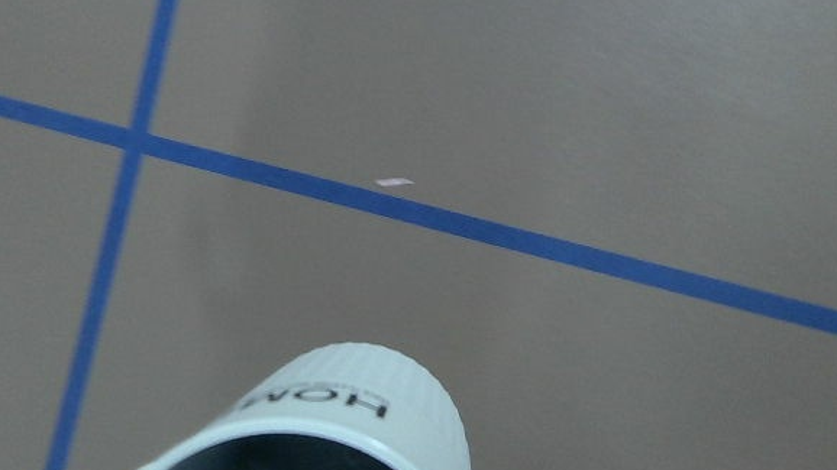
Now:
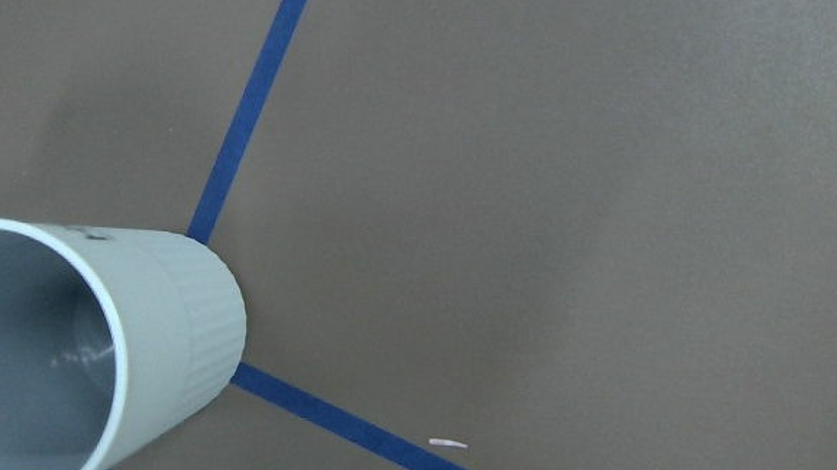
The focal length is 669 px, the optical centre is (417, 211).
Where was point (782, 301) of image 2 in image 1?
[803, 70]
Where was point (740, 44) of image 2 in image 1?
out of view
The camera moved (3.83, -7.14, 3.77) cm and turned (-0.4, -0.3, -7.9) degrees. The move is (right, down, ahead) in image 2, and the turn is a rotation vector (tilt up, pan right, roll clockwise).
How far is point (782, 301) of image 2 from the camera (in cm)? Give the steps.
Same point in image 1: (803, 70)
Lens distortion: small
Without the rotation = (803, 70) rotated by (0.4, 0.3, 7.9) degrees = (824, 120)
Parallax in y = 120 - 301 = -181 px
Pixels from centre = 120 - 211 = -91 px
Depth = (focal length × move down - pixels from centre × move ahead) / parallax = (669 × (-7.14) - (-91) × 3.77) / (-181) = (-4776.66 - (-343.07)) / (-181) = -4433.59 / (-181) = 24.5 cm
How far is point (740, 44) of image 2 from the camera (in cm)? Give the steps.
Same point in image 1: out of view, so can't triangulate
Depth by eye ≈ 25.0 cm
